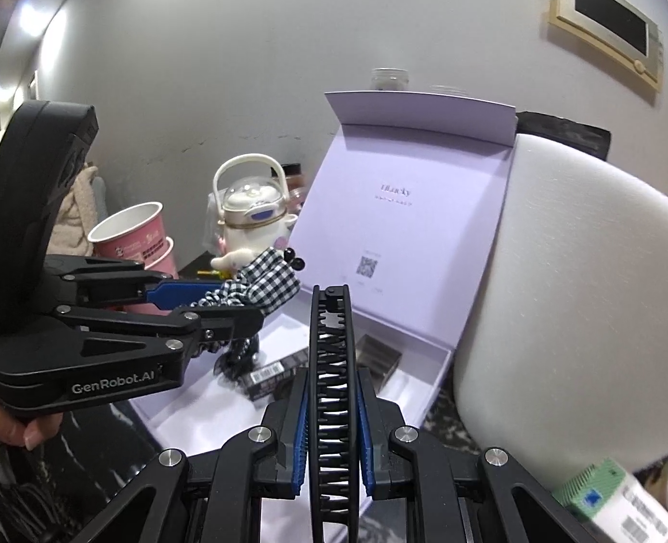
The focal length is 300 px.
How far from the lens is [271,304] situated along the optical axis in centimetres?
17.3

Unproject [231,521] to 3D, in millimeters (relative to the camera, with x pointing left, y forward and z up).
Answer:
(21, 41, -50)

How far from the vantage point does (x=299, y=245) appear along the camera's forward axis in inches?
13.79

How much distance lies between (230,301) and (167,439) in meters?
0.187

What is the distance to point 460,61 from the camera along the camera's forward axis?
1.161 feet

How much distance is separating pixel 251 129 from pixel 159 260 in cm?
42.8

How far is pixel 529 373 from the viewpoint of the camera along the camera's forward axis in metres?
0.171

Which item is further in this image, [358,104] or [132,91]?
[132,91]

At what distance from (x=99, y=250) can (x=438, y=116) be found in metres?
0.369

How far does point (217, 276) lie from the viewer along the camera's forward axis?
0.455 meters

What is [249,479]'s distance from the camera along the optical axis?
0.056 metres

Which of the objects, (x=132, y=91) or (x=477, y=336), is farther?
(x=132, y=91)

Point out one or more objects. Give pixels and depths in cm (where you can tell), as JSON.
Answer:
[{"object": "dark barcode stick", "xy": [268, 377], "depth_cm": 26.2}, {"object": "green-white carton", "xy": [627, 513]}, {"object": "long black toothed hair clip", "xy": [331, 378], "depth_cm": 9.8}, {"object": "small dark box", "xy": [376, 356], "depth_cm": 27.4}]

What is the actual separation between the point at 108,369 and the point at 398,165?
1.044 feet

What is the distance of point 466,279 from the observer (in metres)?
0.253

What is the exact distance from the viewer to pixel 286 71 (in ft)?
1.548

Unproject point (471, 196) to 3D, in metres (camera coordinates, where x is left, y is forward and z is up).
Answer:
(-0.136, 0.267, 0.077)

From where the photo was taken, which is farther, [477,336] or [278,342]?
[278,342]
